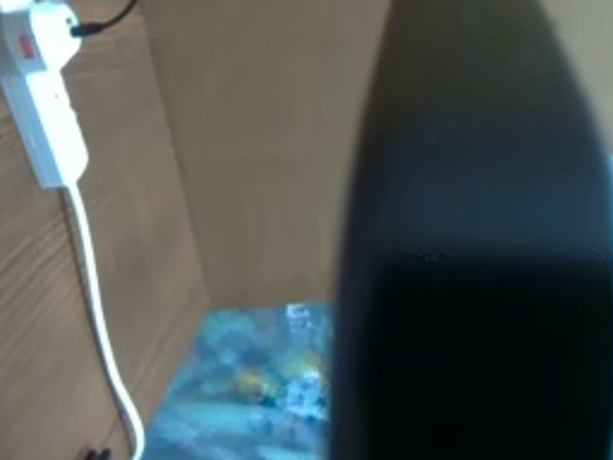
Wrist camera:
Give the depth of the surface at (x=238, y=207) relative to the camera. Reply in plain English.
From the look of it, the surface at (x=238, y=207) is 1.052 meters from the camera.

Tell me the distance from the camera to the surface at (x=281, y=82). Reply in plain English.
The surface at (x=281, y=82) has a depth from the camera of 0.984 meters.

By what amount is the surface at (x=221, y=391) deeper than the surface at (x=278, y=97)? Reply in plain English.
The extra depth of the surface at (x=221, y=391) over the surface at (x=278, y=97) is 0.186 meters.

